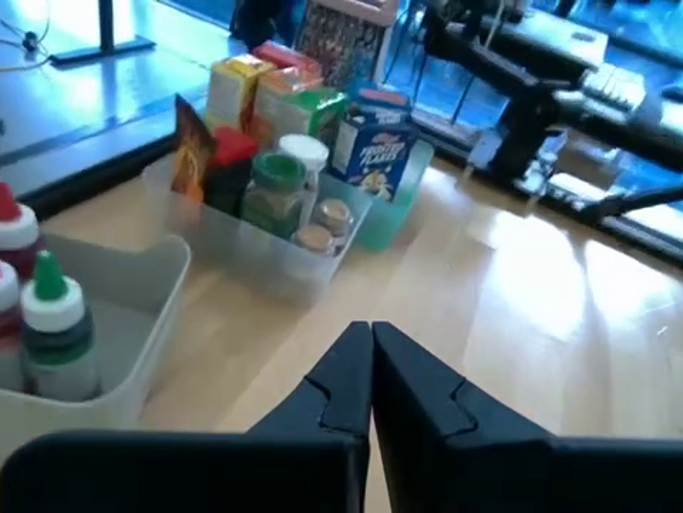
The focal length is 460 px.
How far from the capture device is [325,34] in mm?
598

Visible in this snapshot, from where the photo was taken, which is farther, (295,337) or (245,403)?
(295,337)

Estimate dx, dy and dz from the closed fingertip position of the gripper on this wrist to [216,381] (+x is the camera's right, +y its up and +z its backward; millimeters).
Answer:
(-96, -70, -219)

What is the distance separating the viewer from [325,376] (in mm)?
75

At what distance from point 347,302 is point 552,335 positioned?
22.2cm

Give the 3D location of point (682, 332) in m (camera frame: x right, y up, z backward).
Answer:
(0.407, -0.091, -0.560)

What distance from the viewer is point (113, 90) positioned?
2429 mm

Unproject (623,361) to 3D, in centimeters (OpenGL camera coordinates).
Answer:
(29.2, -10.8, -48.3)

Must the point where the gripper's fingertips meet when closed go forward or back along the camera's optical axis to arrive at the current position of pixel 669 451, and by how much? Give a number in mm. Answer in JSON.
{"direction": "back", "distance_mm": 75}

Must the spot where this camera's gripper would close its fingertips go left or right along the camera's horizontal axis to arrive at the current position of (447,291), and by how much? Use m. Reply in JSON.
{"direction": "right", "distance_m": 0.105}

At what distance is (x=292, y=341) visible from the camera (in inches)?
14.86

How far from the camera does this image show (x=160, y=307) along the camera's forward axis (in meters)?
0.344

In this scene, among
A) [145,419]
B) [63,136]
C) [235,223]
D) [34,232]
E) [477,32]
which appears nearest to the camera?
[34,232]

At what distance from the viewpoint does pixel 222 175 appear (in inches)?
15.07

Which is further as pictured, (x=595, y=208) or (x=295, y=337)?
(x=595, y=208)

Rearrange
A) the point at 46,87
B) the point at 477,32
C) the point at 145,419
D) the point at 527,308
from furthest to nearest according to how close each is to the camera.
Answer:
the point at 46,87, the point at 477,32, the point at 527,308, the point at 145,419

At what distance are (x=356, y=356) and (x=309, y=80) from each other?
455 mm

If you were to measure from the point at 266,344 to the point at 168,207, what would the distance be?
0.142 metres

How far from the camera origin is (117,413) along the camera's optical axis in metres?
0.233

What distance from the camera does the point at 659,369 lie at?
1.607ft

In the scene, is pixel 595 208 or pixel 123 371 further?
pixel 595 208

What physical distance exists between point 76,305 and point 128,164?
0.288 meters

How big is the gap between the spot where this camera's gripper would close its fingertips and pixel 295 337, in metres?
0.280

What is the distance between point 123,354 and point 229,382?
0.254ft

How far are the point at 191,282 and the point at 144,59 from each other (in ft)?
9.721

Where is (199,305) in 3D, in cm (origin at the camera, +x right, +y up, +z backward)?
(-11.8, -4.1, -37.8)

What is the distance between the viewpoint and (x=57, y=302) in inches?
8.75
